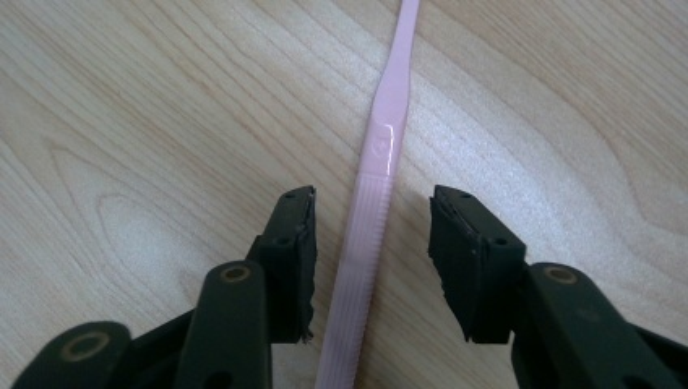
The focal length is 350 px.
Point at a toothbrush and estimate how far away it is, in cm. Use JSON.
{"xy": [357, 271], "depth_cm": 12.2}
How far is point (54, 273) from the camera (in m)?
0.134
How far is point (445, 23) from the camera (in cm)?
12.1
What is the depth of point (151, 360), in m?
0.059
